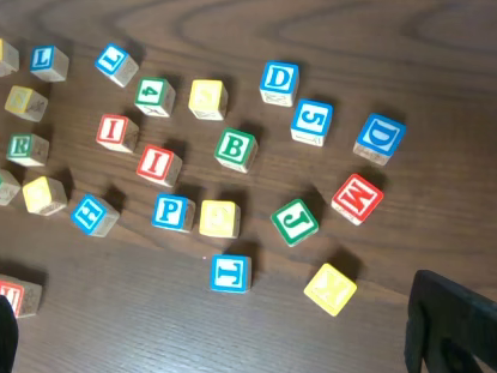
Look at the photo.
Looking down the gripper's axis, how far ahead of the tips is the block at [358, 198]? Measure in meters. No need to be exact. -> 0.21 m.
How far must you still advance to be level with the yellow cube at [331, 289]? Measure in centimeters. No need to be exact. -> 17 cm.
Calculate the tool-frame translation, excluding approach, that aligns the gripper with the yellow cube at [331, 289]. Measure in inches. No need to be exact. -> 4 in right, 5 in down.
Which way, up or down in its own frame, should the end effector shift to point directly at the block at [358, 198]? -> Down.
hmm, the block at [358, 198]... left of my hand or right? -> Right.
